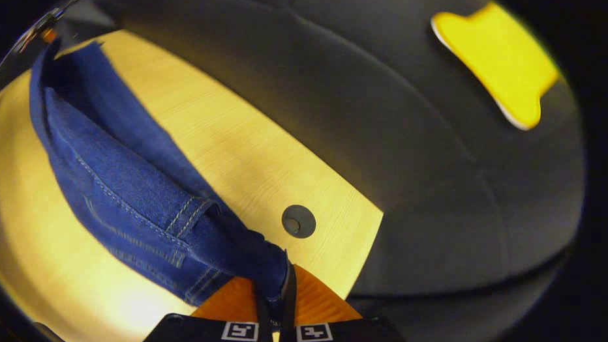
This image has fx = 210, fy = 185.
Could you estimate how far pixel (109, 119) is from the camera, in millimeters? 197mm.
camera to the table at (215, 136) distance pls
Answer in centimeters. That's 28.9cm.
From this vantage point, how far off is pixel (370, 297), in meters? 0.455m.
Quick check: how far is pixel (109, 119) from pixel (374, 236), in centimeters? Looks like 49.5cm.
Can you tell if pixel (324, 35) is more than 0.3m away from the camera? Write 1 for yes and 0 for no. 0
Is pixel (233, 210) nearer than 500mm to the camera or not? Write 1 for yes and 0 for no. 1
